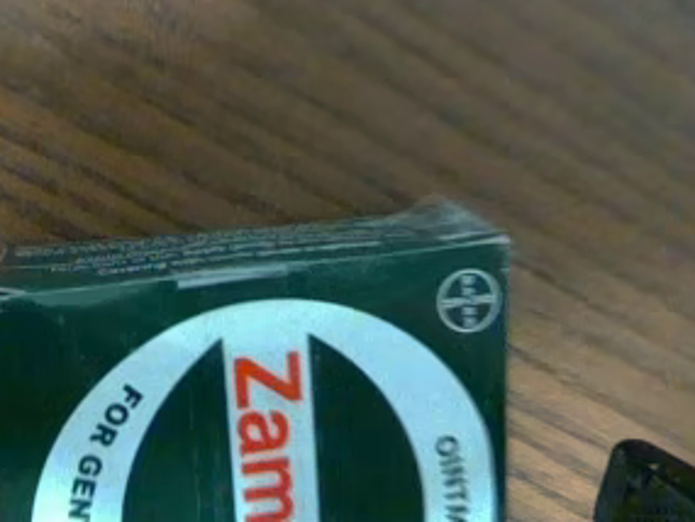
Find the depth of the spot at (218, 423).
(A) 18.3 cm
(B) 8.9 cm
(B)
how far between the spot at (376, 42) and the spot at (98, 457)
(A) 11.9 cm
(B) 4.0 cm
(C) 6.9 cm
(C)
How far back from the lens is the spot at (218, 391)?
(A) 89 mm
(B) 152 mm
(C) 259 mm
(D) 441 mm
(A)
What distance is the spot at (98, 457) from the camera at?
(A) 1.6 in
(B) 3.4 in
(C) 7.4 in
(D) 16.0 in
(B)
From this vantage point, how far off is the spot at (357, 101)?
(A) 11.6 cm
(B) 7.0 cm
(A)
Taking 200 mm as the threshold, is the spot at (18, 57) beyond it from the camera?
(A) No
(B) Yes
(A)
